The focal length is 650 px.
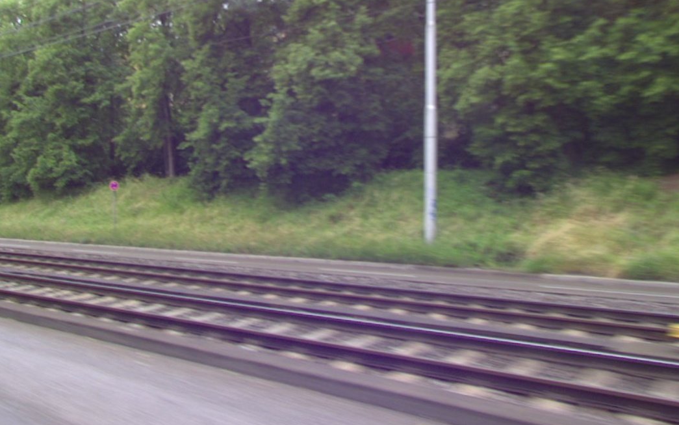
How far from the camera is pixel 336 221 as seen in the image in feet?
85.3

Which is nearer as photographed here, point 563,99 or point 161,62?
point 563,99

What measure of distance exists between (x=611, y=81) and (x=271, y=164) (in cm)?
1260

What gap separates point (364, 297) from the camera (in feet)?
40.3

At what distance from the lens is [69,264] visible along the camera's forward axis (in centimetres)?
1781

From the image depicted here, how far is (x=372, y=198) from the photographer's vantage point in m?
26.3

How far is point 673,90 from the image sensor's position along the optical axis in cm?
2088

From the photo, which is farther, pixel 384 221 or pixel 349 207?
pixel 349 207

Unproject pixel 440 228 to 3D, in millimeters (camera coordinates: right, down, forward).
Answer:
(3455, 511, 22783)

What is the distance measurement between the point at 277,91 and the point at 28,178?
2265cm

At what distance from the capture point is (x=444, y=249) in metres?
21.0

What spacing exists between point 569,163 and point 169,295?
16.0 m

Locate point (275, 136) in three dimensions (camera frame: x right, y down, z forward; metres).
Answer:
(-2.62, -2.98, 26.05)

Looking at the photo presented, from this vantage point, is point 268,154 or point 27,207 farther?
point 27,207

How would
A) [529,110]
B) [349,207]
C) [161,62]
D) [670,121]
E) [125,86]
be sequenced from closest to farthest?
[670,121] < [529,110] < [349,207] < [161,62] < [125,86]

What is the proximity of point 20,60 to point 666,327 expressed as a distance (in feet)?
143

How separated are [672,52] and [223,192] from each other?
1972 cm

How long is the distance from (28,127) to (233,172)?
17.5 m

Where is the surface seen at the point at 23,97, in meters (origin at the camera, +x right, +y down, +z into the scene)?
(-19.80, -6.99, 39.03)

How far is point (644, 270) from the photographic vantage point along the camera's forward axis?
17599 millimetres

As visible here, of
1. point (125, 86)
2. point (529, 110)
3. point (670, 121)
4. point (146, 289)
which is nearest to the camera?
point (146, 289)

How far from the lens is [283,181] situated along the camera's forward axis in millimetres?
26575

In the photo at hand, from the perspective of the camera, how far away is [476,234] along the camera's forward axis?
22.0 meters
